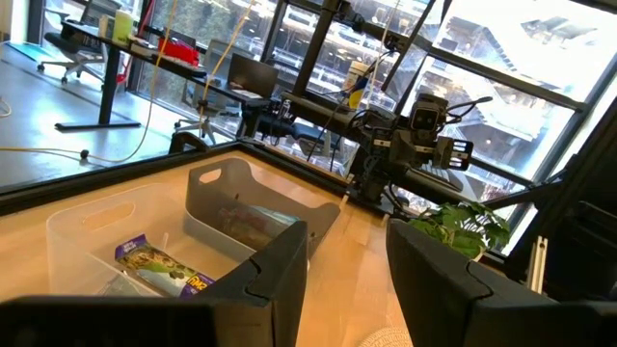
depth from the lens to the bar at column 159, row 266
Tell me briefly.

The depth is 313 mm.

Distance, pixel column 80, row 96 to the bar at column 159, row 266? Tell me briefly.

Roughly 3753 mm in a straight line.

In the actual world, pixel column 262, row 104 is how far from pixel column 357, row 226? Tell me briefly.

Somewhere around 1735 mm.

